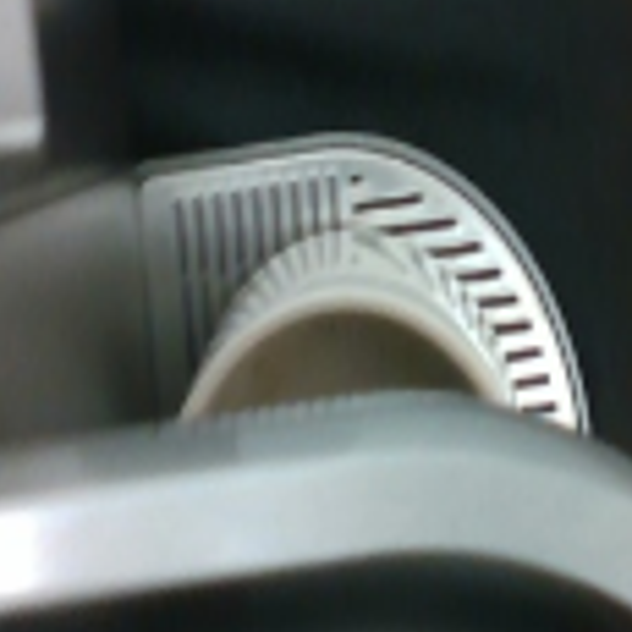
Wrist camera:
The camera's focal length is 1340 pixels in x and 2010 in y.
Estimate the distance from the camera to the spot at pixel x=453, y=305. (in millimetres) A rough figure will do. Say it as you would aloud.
three hundred eighty-three millimetres
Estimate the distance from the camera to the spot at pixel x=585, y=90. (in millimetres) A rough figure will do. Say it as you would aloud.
four hundred seventeen millimetres
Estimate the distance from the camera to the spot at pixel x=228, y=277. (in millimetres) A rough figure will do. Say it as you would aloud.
four hundred three millimetres
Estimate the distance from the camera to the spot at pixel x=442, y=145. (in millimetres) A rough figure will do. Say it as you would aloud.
four hundred nineteen millimetres
